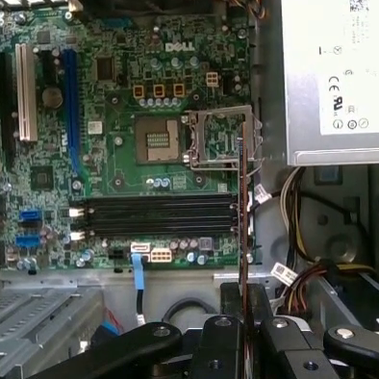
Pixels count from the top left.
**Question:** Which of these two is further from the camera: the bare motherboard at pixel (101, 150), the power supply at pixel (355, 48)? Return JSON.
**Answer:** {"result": "bare motherboard"}

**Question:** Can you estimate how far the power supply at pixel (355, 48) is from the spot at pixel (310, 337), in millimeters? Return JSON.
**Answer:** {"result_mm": 152}

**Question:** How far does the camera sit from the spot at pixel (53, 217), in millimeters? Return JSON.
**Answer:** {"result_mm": 366}

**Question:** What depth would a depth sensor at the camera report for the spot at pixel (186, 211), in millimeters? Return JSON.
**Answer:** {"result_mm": 347}

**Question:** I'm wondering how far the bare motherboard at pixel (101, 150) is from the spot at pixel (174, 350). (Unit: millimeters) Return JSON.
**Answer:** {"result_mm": 273}

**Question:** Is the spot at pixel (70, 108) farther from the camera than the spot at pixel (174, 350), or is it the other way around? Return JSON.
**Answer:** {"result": "spot at pixel (70, 108)"}

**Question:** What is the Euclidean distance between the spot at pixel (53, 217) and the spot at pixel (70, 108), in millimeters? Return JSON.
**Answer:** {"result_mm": 102}

